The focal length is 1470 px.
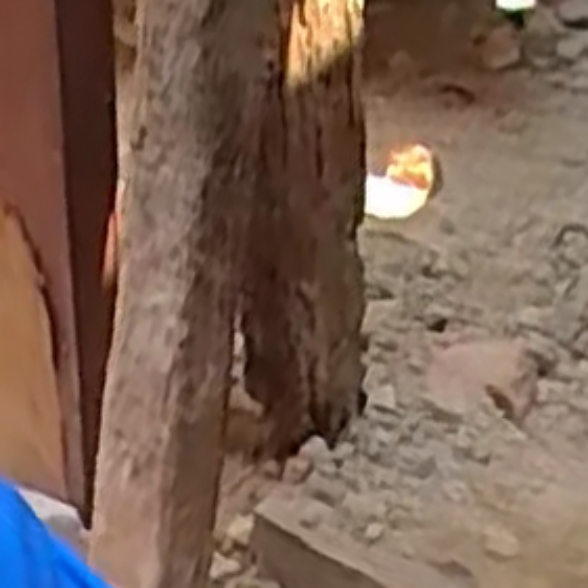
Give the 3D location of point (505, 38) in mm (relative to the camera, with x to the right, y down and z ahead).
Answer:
(216, -261, 1510)

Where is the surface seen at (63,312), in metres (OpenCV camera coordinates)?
(-0.118, 0.010, 0.752)

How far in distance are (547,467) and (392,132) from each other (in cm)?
45.5

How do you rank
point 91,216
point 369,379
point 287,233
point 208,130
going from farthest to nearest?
1. point 369,379
2. point 287,233
3. point 91,216
4. point 208,130

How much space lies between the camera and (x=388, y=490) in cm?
93.4

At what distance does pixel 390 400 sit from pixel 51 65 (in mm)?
384

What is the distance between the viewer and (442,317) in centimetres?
104.9

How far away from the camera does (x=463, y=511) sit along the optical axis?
912mm

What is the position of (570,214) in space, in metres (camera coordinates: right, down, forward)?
(0.211, -0.061, 1.128)

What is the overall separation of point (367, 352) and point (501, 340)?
9.3 centimetres

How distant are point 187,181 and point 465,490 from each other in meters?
0.390

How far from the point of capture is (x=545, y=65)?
1493 mm

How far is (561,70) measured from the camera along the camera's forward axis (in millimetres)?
1461

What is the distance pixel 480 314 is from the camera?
105.7 cm

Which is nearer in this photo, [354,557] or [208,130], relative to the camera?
[208,130]

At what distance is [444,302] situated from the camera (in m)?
1.072

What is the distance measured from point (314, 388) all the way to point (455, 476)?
0.346 feet

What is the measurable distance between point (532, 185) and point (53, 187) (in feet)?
2.073

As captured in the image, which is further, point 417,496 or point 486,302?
point 486,302

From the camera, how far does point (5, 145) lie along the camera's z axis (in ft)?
2.408

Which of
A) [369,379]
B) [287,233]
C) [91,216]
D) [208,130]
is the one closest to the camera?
[208,130]

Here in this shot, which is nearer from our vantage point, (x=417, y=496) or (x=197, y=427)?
(x=197, y=427)

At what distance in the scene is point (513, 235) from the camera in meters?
1.161
